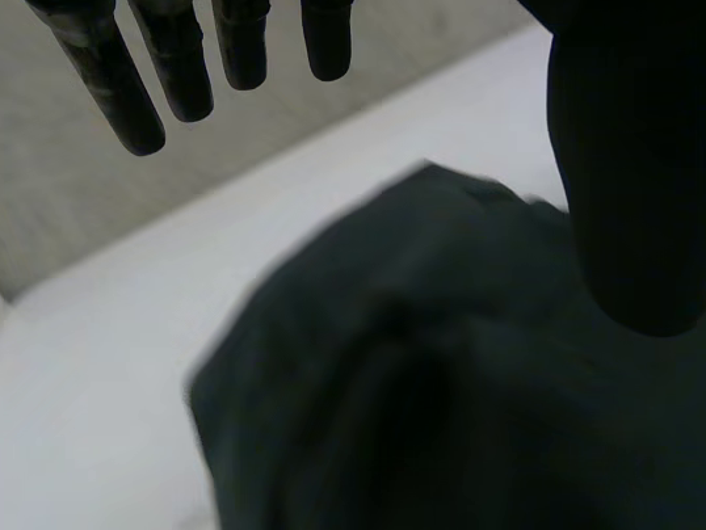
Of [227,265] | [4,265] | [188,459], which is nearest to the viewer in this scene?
[188,459]

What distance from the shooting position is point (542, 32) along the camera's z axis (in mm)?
829

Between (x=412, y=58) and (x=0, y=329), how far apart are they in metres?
0.709

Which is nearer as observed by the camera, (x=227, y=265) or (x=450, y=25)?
(x=227, y=265)

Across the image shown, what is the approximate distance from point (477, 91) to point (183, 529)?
0.654m

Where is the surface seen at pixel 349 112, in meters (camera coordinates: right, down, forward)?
(-0.006, -0.241, 0.810)

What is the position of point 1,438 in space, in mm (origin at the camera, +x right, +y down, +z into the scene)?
(-332, 165, 476)

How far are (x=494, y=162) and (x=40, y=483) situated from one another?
1.803 ft

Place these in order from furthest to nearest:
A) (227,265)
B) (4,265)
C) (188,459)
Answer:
(4,265)
(227,265)
(188,459)

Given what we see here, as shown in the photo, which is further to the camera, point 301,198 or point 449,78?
point 449,78

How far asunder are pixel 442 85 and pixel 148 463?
0.655 meters

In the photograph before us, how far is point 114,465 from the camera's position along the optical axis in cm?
41.5

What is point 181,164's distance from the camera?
29.70 inches

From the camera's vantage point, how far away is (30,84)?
25.62 inches

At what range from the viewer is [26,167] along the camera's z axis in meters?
0.687

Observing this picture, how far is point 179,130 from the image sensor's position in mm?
735

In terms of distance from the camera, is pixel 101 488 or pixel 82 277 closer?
pixel 101 488

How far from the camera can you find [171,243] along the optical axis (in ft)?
2.264

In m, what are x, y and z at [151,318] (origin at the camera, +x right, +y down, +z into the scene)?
(-0.223, 0.059, 0.564)

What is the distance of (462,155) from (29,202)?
23.32 inches

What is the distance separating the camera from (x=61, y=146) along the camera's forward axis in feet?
2.265

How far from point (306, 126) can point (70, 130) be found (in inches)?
13.10

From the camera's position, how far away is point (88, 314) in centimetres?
61.7
